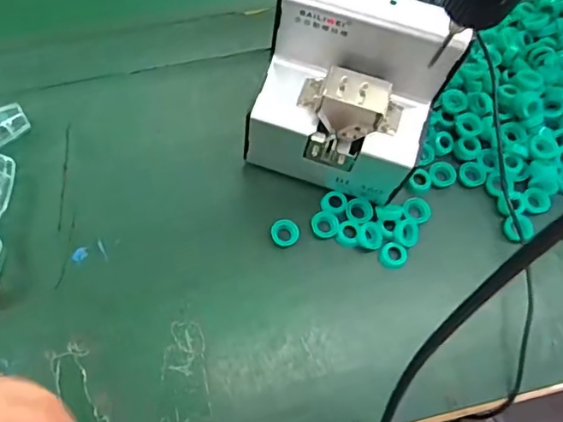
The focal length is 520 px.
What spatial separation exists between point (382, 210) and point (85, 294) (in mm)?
249

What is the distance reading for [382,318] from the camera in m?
0.41

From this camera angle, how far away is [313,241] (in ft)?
1.39

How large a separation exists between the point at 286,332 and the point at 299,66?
20.1 cm

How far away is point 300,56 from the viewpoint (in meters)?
0.39

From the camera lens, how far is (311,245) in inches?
16.67

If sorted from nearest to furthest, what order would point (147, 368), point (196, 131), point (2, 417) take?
1. point (2, 417)
2. point (147, 368)
3. point (196, 131)

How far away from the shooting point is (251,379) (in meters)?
0.38

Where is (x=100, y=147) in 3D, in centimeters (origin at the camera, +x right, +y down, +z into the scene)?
(-15.9, -5.5, 44.1)

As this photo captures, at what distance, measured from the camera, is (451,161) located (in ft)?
1.56

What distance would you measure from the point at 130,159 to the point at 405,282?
0.25 meters

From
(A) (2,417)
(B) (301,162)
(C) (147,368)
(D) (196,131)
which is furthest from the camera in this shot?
(D) (196,131)

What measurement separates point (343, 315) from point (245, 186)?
13.3 cm

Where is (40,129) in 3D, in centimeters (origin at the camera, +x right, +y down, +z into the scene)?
(-21.2, -7.2, 43.8)

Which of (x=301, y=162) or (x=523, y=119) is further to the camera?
(x=523, y=119)

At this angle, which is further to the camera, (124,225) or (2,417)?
(124,225)

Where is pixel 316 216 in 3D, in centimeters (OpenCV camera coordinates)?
(2.8, 0.5, 43.4)

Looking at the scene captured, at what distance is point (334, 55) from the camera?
0.39 m

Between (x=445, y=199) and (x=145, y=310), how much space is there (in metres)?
0.27

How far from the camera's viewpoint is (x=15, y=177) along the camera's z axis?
1.358 ft

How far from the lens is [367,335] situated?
400 mm

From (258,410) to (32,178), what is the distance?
26.4cm

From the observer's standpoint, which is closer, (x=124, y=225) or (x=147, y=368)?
(x=147, y=368)
